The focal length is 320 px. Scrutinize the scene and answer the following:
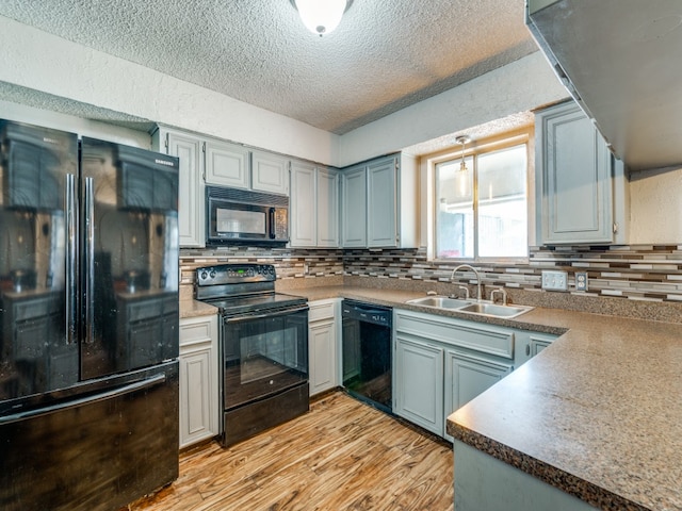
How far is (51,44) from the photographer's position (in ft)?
5.82

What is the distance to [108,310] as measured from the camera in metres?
1.53

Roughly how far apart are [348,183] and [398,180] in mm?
596

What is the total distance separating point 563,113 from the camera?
1.84m

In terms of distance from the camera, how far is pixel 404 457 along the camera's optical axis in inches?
78.7

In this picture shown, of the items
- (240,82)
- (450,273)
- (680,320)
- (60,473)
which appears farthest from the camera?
(450,273)

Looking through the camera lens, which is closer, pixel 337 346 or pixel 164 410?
pixel 164 410

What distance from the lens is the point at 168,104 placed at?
2.21 m

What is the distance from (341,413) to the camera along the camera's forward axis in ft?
8.30

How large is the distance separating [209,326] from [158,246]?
2.11 ft

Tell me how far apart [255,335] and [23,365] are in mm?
1167

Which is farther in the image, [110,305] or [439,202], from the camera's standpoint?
[439,202]

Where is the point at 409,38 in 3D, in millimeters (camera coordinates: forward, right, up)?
(1835, 391, 1232)

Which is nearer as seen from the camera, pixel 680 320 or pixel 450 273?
pixel 680 320

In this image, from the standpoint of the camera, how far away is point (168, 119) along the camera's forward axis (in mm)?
2211

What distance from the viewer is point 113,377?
1558 millimetres

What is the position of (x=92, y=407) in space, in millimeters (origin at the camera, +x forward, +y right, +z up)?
(1485, -1144, -698)

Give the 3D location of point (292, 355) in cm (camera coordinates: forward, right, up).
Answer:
(246, -37, -76)

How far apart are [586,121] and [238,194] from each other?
7.50 ft

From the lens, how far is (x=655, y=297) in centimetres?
175

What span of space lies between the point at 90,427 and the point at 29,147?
1.25m

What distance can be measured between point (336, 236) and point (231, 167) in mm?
1205

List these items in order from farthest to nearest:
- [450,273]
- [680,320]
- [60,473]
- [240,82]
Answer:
1. [450,273]
2. [240,82]
3. [680,320]
4. [60,473]
